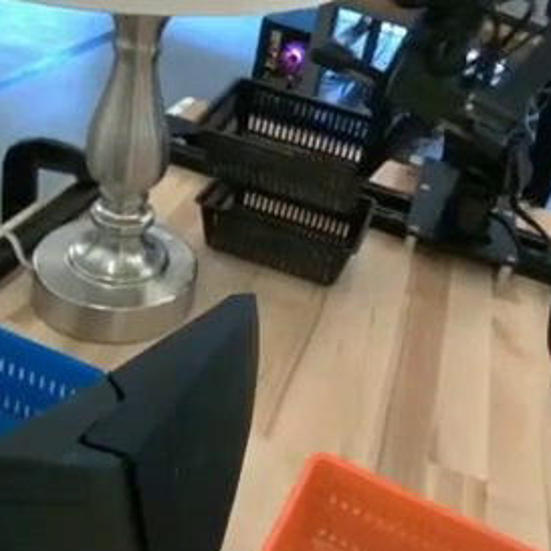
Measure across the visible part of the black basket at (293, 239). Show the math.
Actual size ≈ 15.1 cm
Edge pixels: (205, 225), (360, 242)
Apparent size = √((360 − 205)² + (242 − 225)²) = 156 px
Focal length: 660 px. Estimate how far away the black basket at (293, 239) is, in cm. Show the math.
Depth = focal length × actual size / apparent size = 660 × 15.1 / 156 = 63.9 cm
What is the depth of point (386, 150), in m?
0.590
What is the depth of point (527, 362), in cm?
60.1
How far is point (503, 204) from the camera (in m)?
0.765
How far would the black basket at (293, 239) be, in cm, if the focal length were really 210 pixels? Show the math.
Depth = focal length × actual size / apparent size = 210 × 15.1 / 156 = 20.3 cm
